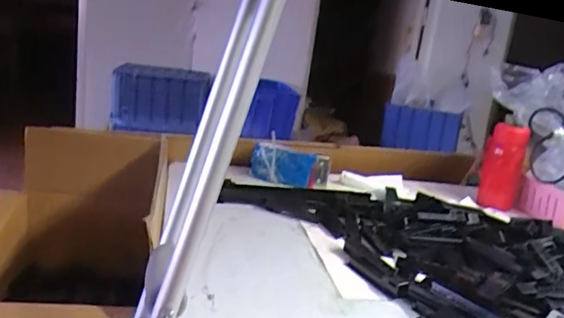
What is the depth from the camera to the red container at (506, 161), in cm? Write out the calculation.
Edges: (510, 124), (493, 208)
Actual span across the view ≈ 18.2 cm
Span in the image = √((510 − 493)² + (208 − 124)²) = 86 px
Focal length ≈ 500 px
Depth = focal length × actual span / span in the image = 500 × 18.2 / 86 = 105.8 cm
